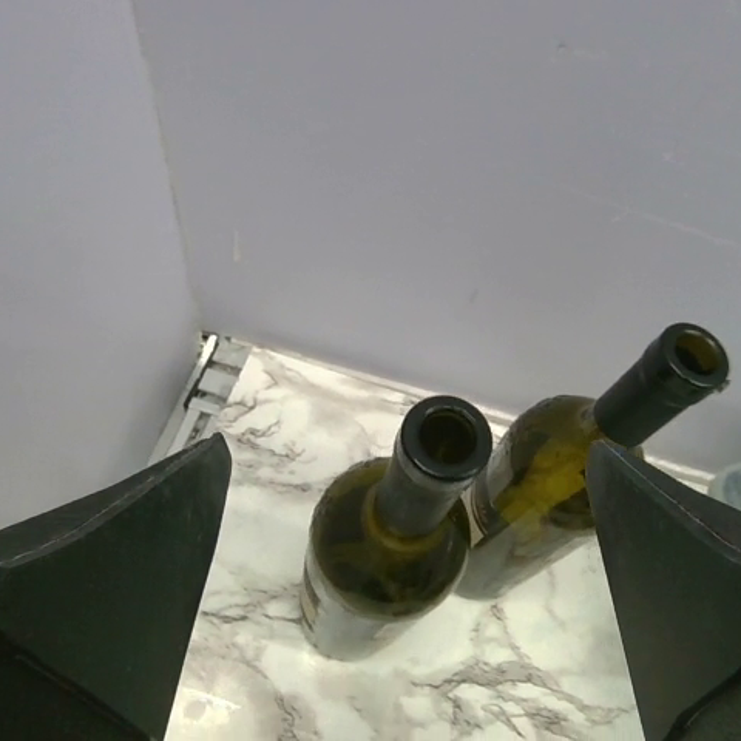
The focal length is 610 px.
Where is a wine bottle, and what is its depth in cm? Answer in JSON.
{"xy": [389, 531], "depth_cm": 24.1}
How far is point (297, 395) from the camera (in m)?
0.503
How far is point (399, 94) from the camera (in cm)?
31.0
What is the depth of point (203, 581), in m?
0.132
